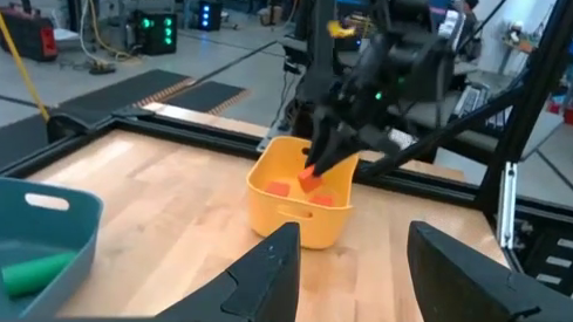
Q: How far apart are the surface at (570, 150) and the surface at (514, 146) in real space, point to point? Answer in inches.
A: 162.3
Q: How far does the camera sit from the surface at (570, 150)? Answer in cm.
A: 378.6
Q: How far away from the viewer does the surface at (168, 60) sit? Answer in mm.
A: 4237
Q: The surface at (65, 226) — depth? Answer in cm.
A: 42.5
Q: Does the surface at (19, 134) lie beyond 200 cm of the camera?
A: yes
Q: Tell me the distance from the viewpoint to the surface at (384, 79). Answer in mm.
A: 438
